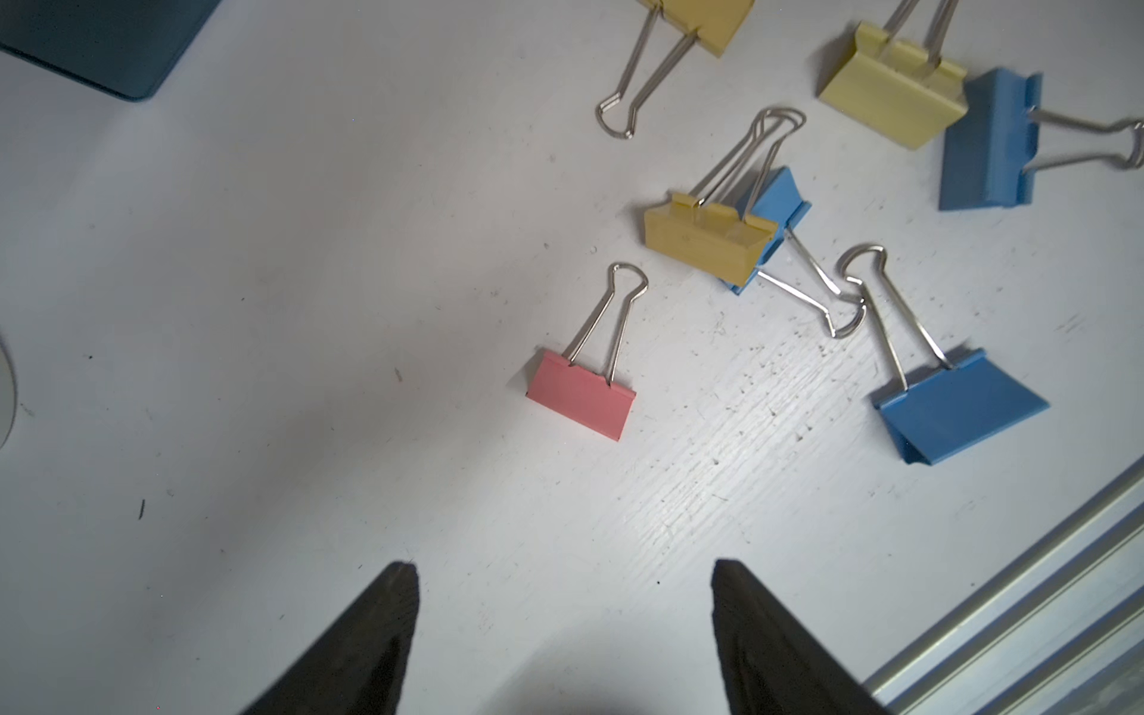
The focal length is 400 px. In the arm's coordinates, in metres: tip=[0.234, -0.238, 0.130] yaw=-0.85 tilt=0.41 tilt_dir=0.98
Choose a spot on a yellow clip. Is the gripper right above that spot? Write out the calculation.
Yellow clip: pixel (895, 87)
Spot straight below the gripper: (589, 431)
Gap right in the picture: about 0.131 m
Gap up in the picture: about 0.147 m
Picture right, in the arm's axes = (cos(yaw), sin(yaw)) = (cos(-0.85), sin(-0.85)) = (0.660, -0.751)
Picture up, in the arm's axes = (-sin(yaw), cos(yaw)) = (0.751, 0.660)
Move = gap right * picture right + gap up * picture up = 0.131 * (0.660, -0.751) + 0.147 * (0.751, 0.660) = (0.197, -0.001) m
New position = tip + move = (0.234, -0.238) + (0.197, -0.001) = (0.431, -0.239) m
Length of the move = sqrt(0.197^2 + (-0.001)^2) = 0.197 m
Lined up (within 0.02 m)? 0.197 >= 0.02, so no
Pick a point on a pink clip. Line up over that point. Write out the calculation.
Pink clip: pixel (566, 388)
Spot straight below the gripper: (589, 431)
Gap right in the picture: about -0.011 m
Gap up in the picture: about 0.024 m
Picture right, in the arm's axes = (cos(yaw), sin(yaw)) = (cos(-0.85), sin(-0.85)) = (0.660, -0.751)
Picture up, in the arm's axes = (-sin(yaw), cos(yaw)) = (0.751, 0.660)
Move = gap right * picture right + gap up * picture up = -0.011 * (0.660, -0.751) + 0.024 * (0.751, 0.660) = (0.011, 0.024) m
New position = tip + move = (0.234, -0.238) + (0.011, 0.024) = (0.245, -0.214) m
Length of the move = sqrt(0.011^2 + 0.024^2) = 0.026 m
Lined up to begin with (within 0.02 m)? 0.026 >= 0.02, so no
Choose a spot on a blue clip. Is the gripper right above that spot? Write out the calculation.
Blue clip: pixel (943, 413)
Spot straight below the gripper: (589, 431)
Gap right in the picture: about 0.161 m
Gap up in the picture: about 0.017 m
Picture right, in the arm's axes = (cos(yaw), sin(yaw)) = (cos(-0.85), sin(-0.85)) = (0.660, -0.751)
Picture up, in the arm's axes = (-sin(yaw), cos(yaw)) = (0.751, 0.660)
Move = gap right * picture right + gap up * picture up = 0.161 * (0.660, -0.751) + 0.017 * (0.751, 0.660) = (0.119, -0.110) m
New position = tip + move = (0.234, -0.238) + (0.119, -0.110) = (0.353, -0.348) m
Length of the move = sqrt(0.119^2 + (-0.110)^2) = 0.162 m
Lined up (within 0.02 m)? 0.162 >= 0.02, so no
